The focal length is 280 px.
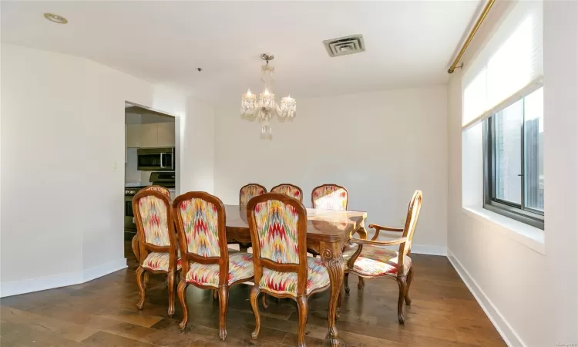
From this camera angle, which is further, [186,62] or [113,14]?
[186,62]

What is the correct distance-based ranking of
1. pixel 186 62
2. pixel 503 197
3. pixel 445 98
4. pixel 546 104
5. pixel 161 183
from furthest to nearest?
pixel 161 183 > pixel 445 98 > pixel 186 62 > pixel 503 197 > pixel 546 104

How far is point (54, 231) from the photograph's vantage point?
2.93 m

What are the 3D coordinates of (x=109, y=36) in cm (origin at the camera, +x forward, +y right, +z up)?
(254, -165, 126)

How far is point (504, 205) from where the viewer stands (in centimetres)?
250

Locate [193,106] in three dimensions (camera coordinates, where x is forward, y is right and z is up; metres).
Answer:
(4.77, -1.64, 1.15)

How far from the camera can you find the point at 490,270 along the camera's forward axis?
2281mm

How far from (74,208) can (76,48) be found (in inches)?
66.1

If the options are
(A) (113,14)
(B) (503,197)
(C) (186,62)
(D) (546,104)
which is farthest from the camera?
(C) (186,62)

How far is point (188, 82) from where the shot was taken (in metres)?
3.88

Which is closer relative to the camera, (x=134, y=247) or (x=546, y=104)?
(x=546, y=104)

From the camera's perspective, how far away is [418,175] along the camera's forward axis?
412cm

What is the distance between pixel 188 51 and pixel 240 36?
26.5 inches

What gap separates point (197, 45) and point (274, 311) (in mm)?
2588

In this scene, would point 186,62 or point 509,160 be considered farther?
point 186,62

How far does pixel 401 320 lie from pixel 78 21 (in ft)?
11.7

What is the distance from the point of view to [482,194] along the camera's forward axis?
294 centimetres

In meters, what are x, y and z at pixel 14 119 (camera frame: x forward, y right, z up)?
(2.72, -2.71, 0.53)

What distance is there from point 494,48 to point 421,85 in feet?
5.94

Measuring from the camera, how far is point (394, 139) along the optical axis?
4230 millimetres

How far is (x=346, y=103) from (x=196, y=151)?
105 inches

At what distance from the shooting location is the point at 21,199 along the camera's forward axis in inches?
108

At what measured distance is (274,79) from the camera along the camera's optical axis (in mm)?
3729
